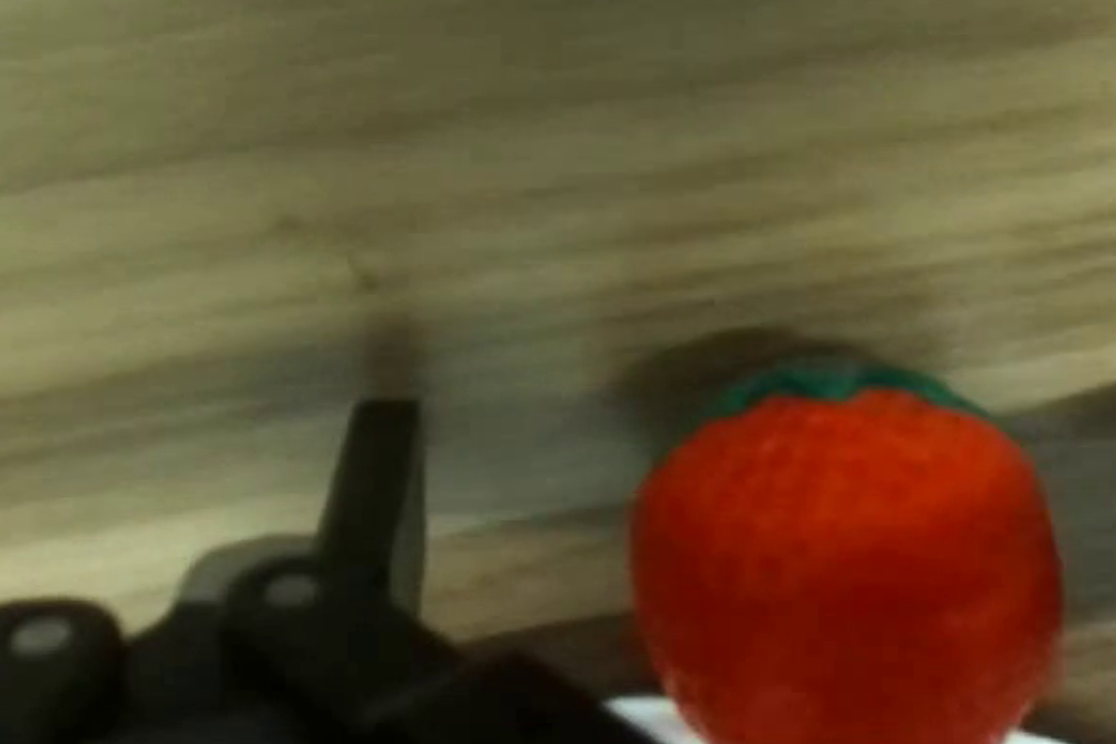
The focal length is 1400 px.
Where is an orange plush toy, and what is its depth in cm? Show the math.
Position in the image: (849, 595)
Opposite edges: (629, 556), (1055, 543)
Span in the image = √((1055 − 629)² + (556 − 543)²) = 426 px
Real span ≈ 4.4 cm
Distance from the camera = focal length × real span / span in the image = 1400 × 4.4 / 426 = 14.5 cm
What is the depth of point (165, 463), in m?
0.17
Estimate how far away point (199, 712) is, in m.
0.11
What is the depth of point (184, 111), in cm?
14.6
